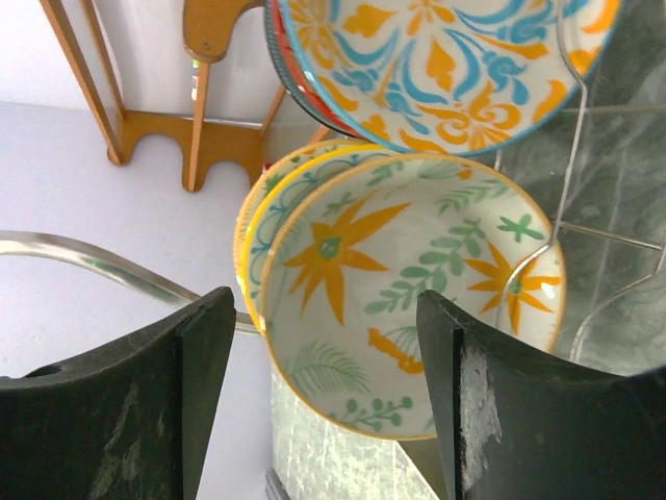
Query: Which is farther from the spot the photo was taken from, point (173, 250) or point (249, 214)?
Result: point (173, 250)
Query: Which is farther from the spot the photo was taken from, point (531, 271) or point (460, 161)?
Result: point (531, 271)
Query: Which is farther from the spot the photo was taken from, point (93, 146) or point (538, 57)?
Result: point (93, 146)
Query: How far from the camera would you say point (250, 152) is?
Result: 86.1 cm
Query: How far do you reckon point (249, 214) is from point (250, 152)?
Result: 68.3 cm
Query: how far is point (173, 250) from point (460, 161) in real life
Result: 76.7 cm
